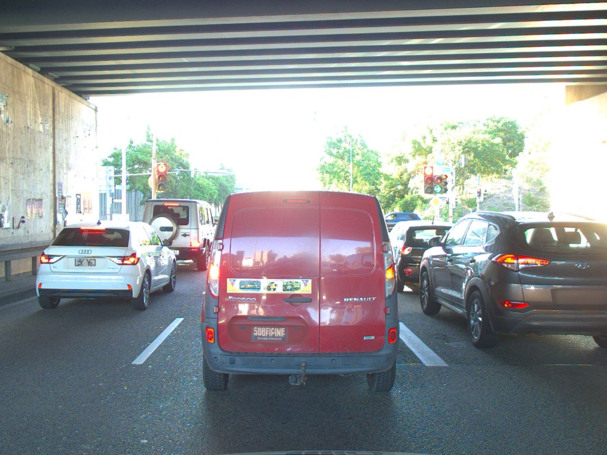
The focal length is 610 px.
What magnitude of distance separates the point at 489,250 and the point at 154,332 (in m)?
4.52

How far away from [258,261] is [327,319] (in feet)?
2.42

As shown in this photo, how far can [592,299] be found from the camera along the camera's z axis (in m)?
6.76

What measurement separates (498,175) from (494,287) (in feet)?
230

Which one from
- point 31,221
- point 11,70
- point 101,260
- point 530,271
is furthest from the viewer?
point 31,221

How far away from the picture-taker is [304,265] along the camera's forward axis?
5.04 m

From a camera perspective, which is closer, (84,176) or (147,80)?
(147,80)

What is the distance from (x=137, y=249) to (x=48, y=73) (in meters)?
8.85

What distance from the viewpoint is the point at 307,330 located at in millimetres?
5059

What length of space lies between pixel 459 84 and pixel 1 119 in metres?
12.4

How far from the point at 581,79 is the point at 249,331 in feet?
53.4

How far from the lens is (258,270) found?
5.13 metres

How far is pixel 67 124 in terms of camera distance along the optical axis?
17.2 m

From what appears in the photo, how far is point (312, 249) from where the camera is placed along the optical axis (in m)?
5.07

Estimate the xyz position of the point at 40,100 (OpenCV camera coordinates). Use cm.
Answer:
(-663, -304, 1537)

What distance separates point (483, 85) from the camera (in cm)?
1830

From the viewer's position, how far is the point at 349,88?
1881 cm

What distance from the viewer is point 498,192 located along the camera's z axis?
230 feet

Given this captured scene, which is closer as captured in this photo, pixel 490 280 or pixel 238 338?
pixel 238 338

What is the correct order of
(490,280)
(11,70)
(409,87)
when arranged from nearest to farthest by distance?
(490,280) < (11,70) < (409,87)

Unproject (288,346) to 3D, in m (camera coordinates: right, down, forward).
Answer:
(-0.12, 0.94, 5.07)

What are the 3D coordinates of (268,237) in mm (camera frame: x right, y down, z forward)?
(-297, 78, 5108)

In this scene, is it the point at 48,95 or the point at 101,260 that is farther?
the point at 48,95
